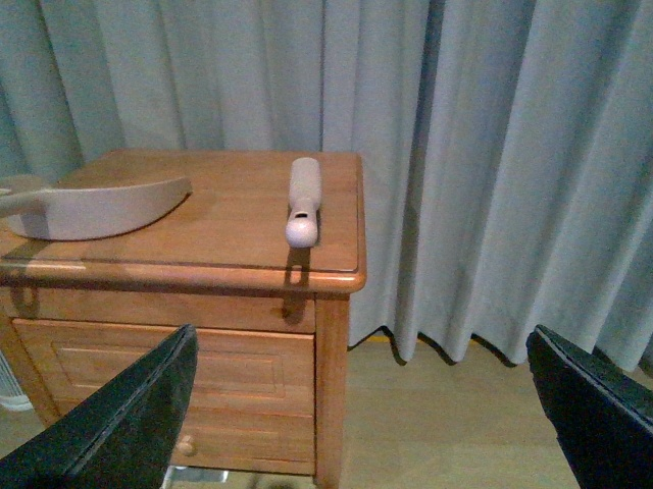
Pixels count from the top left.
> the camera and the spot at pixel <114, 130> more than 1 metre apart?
No
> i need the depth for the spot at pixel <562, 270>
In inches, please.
Looks like 35.5 inches.
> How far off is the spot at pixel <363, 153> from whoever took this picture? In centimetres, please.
Depth: 79.7 centimetres.
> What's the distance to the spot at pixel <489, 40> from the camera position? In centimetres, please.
I'd estimate 67.8 centimetres.
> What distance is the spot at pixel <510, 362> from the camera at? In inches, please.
Roughly 41.1 inches.
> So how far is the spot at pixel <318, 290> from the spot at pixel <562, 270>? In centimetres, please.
That's roughly 71.1 centimetres.
